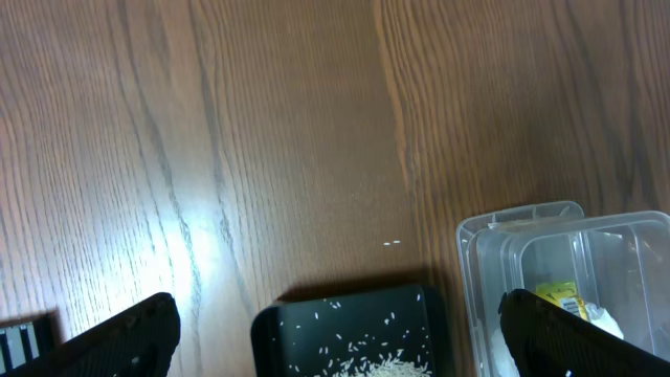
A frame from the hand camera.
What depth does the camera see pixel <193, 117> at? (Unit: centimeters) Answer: 35.7
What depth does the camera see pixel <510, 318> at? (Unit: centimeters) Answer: 9.2
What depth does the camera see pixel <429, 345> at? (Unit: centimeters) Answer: 36.3
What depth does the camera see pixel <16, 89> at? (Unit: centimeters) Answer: 35.0
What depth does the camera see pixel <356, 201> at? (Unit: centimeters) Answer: 36.4
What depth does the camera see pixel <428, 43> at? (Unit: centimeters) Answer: 36.9
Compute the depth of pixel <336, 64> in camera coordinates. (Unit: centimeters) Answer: 36.5
